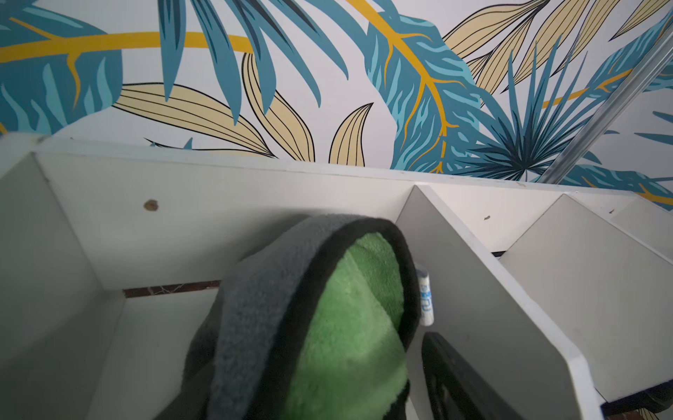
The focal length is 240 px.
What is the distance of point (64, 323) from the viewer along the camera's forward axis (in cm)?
10.0

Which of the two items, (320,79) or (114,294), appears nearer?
(114,294)

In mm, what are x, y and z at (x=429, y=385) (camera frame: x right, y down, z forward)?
(35, 62, 89)

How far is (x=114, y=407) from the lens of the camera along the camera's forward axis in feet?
0.400

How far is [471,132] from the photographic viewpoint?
0.512 m

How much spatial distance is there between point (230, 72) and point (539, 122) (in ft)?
2.201

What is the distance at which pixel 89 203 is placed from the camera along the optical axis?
0.332 feet

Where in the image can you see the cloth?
(277,313)

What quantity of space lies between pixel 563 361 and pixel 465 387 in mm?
51

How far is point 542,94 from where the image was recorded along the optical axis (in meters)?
0.507

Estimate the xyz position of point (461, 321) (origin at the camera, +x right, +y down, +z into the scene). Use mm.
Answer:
(66, 55, 123)

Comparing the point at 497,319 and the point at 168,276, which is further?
the point at 168,276

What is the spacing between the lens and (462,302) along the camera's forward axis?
0.123 m

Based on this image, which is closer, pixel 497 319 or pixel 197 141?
pixel 497 319

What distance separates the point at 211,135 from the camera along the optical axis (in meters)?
0.348

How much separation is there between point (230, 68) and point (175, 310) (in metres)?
0.281

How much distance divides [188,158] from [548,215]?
32.3 centimetres

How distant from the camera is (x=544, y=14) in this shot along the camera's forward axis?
15.80 inches
